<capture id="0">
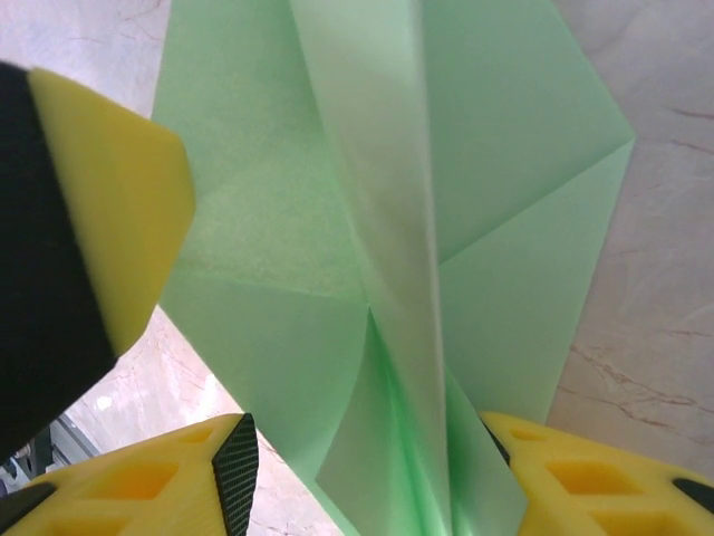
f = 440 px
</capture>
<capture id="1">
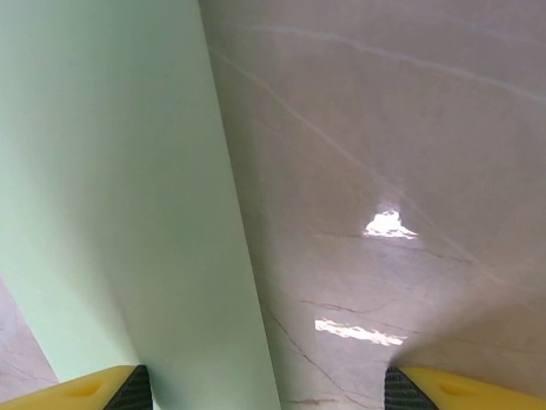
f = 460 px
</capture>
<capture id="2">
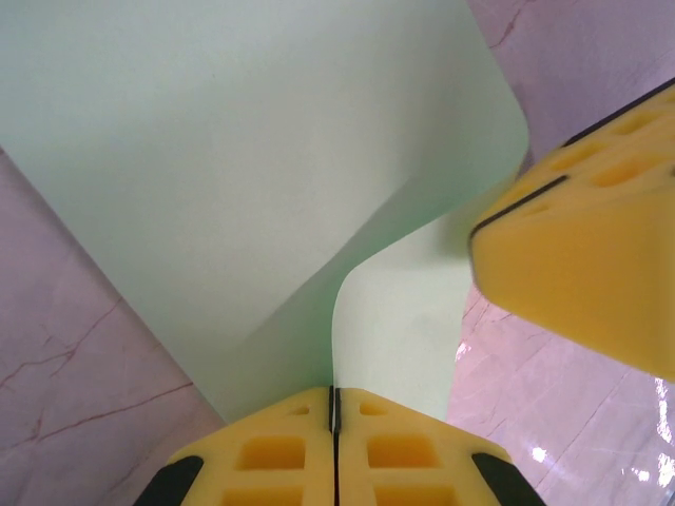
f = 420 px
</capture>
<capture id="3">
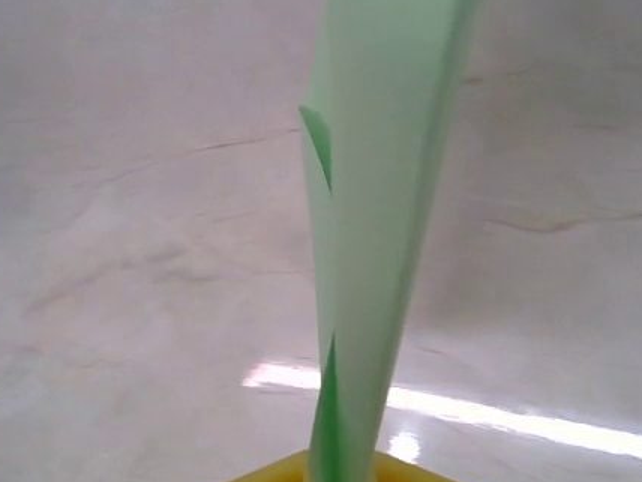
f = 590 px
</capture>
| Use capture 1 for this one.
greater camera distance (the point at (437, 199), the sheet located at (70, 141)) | the sheet located at (70, 141) |
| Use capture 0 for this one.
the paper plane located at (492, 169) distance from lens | 8.2 centimetres |
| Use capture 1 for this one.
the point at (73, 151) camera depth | 9.1 centimetres |
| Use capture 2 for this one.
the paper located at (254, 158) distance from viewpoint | 7.9 centimetres |
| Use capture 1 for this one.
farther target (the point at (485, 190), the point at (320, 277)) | the point at (320, 277) |
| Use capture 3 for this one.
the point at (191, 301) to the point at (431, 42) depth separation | 5.8 centimetres |
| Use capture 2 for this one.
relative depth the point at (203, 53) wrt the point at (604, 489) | -10.1 centimetres |
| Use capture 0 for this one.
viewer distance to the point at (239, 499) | 8.3 centimetres |
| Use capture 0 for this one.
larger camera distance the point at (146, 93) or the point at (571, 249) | the point at (146, 93) |
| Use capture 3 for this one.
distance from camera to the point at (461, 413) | 20.6 centimetres |
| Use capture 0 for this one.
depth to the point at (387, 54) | 8.5 centimetres |
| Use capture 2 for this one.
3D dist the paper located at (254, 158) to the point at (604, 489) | 19.8 centimetres |
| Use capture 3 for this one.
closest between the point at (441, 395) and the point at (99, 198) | the point at (441, 395) |
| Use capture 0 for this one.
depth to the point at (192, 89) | 10.9 centimetres |
